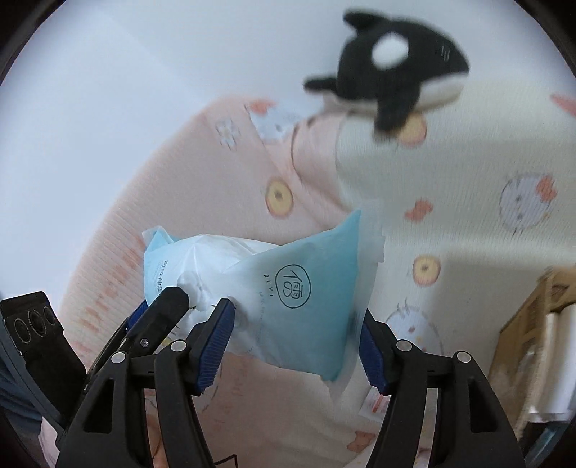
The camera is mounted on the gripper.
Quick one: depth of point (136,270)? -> around 26.9 centimeters
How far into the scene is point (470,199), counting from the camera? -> around 23.7 centimeters
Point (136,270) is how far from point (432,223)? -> around 47.4 centimeters
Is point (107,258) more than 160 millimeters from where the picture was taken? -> yes
